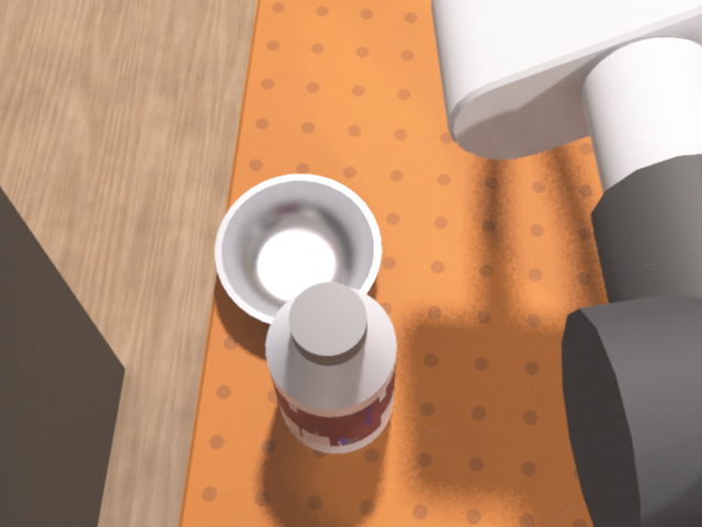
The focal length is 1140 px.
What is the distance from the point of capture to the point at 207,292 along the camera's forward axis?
5.071ft

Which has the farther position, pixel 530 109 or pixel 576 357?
pixel 530 109

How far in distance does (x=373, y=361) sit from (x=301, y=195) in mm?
136

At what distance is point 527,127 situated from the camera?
0.395m

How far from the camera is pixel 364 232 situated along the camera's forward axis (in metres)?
0.551

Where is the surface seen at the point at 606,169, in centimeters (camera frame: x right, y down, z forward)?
(7.9, -2.9, 35.1)

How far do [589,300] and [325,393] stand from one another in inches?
6.55

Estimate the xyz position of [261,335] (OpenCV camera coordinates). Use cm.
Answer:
(-4.3, 3.5, 55.0)

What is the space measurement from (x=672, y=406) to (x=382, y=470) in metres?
0.262

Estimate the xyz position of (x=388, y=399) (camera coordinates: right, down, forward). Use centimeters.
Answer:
(1.6, 5.9, 49.5)

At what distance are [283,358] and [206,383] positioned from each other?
0.324 ft

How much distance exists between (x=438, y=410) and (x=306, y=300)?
125mm

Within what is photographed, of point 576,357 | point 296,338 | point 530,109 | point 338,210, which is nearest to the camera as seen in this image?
point 576,357

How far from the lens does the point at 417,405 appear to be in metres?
0.535

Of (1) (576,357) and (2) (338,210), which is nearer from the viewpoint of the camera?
(1) (576,357)

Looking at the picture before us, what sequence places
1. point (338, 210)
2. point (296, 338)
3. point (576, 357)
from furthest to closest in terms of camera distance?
point (338, 210), point (296, 338), point (576, 357)

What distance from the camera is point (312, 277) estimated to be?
1.825 feet

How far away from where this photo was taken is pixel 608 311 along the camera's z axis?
30.3 centimetres

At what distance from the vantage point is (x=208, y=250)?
156.9cm

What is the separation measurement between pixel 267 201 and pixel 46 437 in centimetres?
72.4

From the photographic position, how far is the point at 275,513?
517 mm

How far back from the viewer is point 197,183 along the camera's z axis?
5.278ft

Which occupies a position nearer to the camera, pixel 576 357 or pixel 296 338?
pixel 576 357
